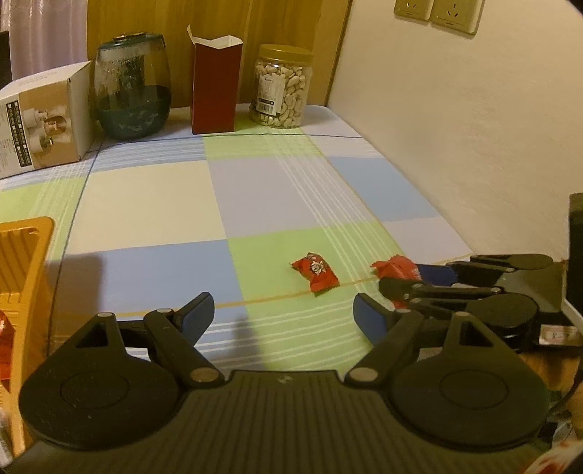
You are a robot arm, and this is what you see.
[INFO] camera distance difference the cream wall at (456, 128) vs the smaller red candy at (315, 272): 7.5 cm.
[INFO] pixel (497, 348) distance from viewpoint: 5.7 cm.
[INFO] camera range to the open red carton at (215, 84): 34.5 cm.
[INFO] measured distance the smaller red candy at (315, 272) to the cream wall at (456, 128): 28.1 cm.
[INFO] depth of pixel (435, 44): 28.1 cm.
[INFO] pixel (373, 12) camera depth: 36.9 cm.
